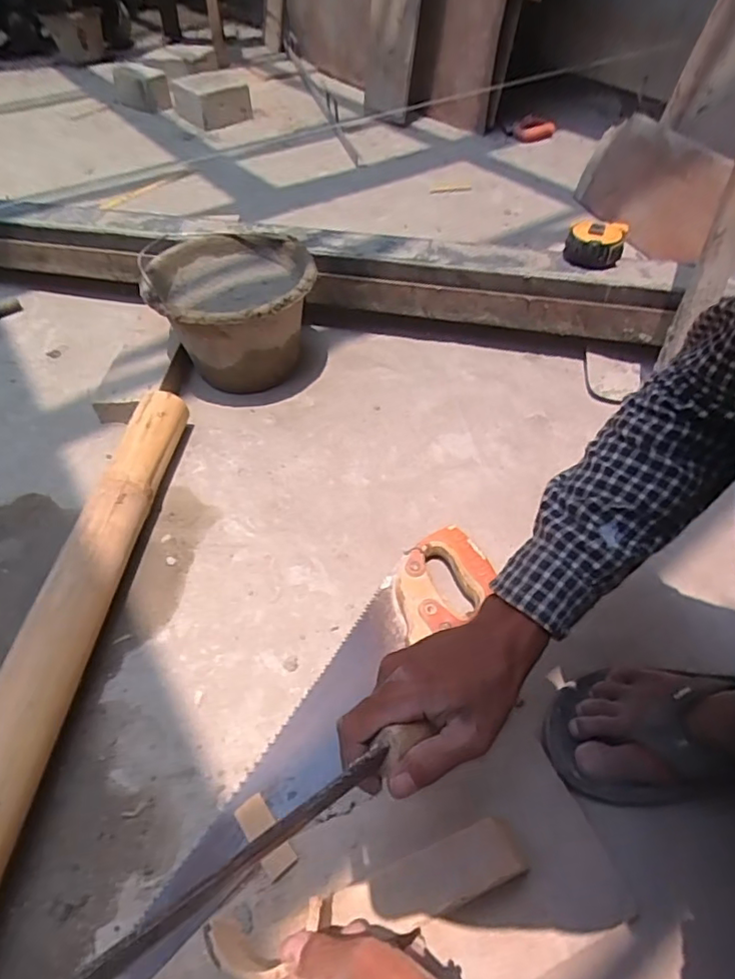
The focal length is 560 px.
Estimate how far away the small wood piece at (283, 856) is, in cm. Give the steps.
Edge pixels: (243, 802), (285, 873)
Physical size ≈ 6.8 cm
Apparent size = √((285 - 243)² + (873 - 802)²) = 82 px
Distance = focal length × physical size / apparent size = 560 × 6.8 / 82 = 46.4 cm
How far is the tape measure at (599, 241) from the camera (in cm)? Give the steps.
Edge pixels: (564, 243), (624, 243)
Physical size ≈ 8.8 cm
Apparent size = 624 - 564 = 60 px
Distance = focal length × physical size / apparent size = 560 × 8.8 / 60 = 82.1 cm
